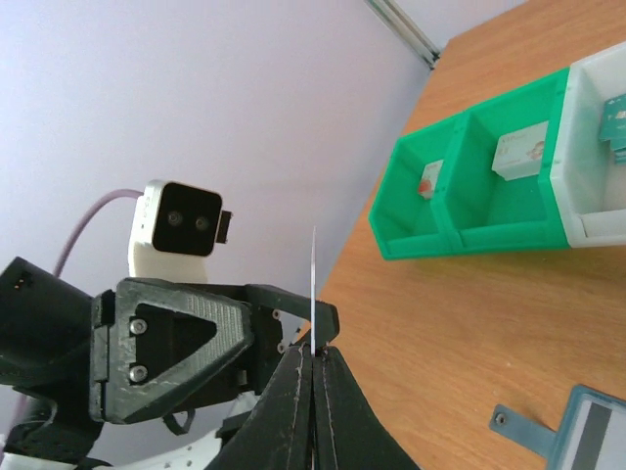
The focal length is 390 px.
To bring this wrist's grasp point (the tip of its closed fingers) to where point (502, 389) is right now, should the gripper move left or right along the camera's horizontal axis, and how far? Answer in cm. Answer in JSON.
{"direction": "right", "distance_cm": 17.6}

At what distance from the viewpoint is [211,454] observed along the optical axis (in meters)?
0.374

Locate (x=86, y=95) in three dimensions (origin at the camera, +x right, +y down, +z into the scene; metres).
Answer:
(-0.332, -0.203, 0.565)

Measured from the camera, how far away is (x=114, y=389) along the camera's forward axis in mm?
171

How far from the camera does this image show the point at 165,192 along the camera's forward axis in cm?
22.0

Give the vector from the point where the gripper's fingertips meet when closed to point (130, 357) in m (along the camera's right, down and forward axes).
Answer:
(-0.082, 0.023, 0.078)

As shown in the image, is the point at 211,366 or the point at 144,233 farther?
the point at 144,233

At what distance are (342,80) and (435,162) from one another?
0.300m

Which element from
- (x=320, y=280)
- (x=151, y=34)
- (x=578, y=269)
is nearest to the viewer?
(x=578, y=269)

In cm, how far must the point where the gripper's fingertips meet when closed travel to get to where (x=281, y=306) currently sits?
12.7

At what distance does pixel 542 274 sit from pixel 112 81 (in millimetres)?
628

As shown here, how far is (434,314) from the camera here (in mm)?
456

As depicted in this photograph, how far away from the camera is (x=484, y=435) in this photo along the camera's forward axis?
13.46 inches

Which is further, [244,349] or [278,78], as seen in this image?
[278,78]

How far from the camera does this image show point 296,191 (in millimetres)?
731

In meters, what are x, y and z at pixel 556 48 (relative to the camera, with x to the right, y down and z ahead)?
(0.337, -0.252, 0.521)

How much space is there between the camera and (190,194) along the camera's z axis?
9.08 inches

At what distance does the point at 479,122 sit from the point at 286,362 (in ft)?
1.558

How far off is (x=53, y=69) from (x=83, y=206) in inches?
7.79

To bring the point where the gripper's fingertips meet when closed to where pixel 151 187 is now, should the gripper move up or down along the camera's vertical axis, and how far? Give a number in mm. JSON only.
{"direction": "up", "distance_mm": 60}

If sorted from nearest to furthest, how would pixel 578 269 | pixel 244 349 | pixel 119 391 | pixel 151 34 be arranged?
pixel 244 349 < pixel 119 391 < pixel 578 269 < pixel 151 34

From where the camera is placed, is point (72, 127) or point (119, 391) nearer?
point (119, 391)

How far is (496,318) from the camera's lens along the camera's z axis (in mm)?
390

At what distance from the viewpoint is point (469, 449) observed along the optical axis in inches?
13.62

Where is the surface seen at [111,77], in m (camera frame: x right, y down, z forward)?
(-0.302, -0.234, 0.578)

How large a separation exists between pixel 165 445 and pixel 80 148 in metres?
0.501
